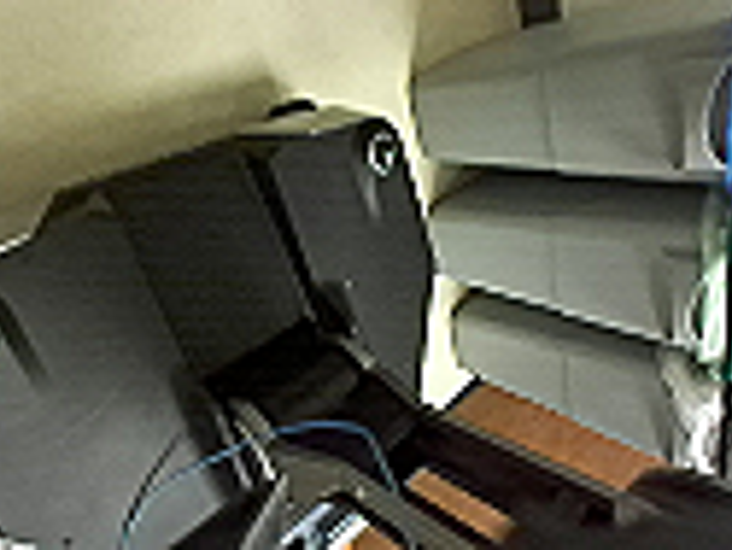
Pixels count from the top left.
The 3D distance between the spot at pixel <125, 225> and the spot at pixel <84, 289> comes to 9.3 cm.
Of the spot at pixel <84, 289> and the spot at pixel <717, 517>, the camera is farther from the spot at pixel <84, 289>.
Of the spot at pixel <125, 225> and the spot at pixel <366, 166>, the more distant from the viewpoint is the spot at pixel <366, 166>.
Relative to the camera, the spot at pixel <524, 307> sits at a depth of 131.7 cm.
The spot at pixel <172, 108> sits 83.3 cm from the camera.
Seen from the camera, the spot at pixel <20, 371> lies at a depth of 49.8 cm.
